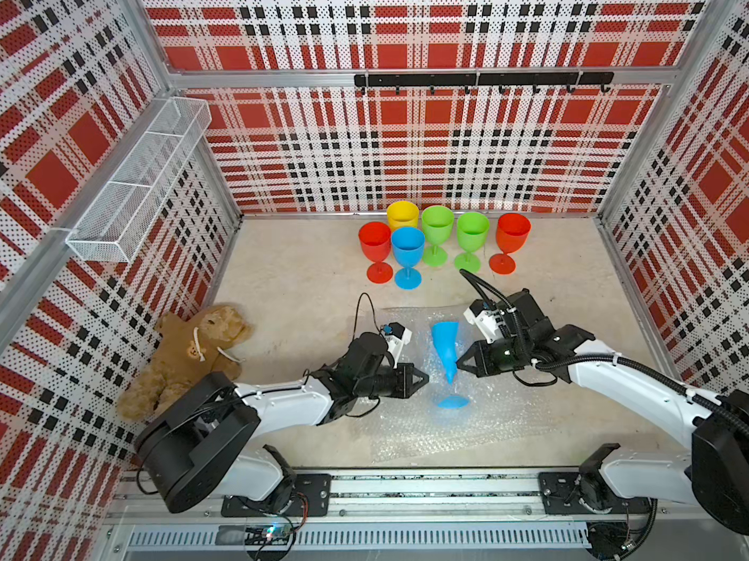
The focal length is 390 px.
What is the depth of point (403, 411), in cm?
81.6
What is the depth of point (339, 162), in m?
1.140
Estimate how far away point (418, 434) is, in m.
0.800
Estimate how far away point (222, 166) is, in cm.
113.1
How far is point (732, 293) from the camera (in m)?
0.799
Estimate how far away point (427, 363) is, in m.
0.840
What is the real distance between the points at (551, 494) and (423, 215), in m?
0.662
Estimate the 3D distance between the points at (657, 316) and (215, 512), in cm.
112.3
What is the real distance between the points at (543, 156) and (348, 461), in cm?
93.7
